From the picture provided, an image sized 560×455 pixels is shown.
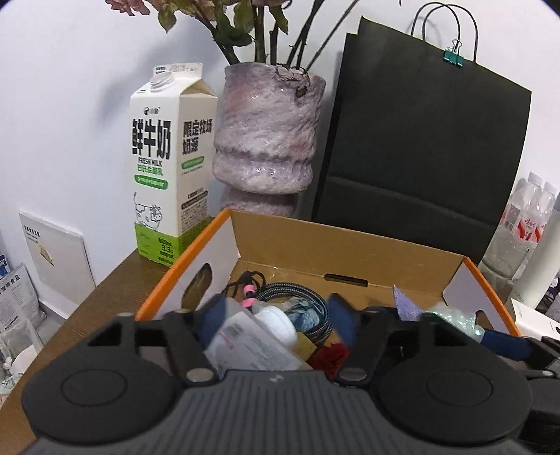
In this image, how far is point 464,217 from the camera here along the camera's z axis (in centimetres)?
27.7

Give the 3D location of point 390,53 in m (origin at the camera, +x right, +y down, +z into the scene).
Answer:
(0.127, -0.204, 0.223)

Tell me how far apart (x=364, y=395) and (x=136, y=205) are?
29.8 centimetres

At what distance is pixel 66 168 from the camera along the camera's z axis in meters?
0.483

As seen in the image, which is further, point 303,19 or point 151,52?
point 151,52

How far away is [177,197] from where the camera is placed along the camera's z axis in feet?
0.835

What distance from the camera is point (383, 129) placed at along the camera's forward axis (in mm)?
261

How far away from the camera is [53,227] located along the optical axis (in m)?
0.574

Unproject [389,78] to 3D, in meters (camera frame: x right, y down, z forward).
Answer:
(0.125, -0.175, 0.236)

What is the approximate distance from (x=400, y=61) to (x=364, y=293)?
0.285 metres

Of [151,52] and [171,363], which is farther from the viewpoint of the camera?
[151,52]

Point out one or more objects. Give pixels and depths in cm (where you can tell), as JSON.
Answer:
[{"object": "labelled packet", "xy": [252, 347], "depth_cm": 14.8}, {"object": "braided cable", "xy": [302, 294]}, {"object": "tabletop", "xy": [115, 287], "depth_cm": 25.2}, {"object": "purple vase", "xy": [266, 133], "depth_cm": 26.5}, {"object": "black paper bag", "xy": [427, 140], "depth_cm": 25.7}, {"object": "milk carton", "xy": [168, 168], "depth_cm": 23.8}]

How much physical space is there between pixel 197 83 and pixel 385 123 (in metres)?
0.205

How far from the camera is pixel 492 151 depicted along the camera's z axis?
23.2cm

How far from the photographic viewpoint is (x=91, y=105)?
0.402 m

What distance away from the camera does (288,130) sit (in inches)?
10.56

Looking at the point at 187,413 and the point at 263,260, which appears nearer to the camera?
the point at 187,413

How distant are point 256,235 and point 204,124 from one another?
14.5 centimetres
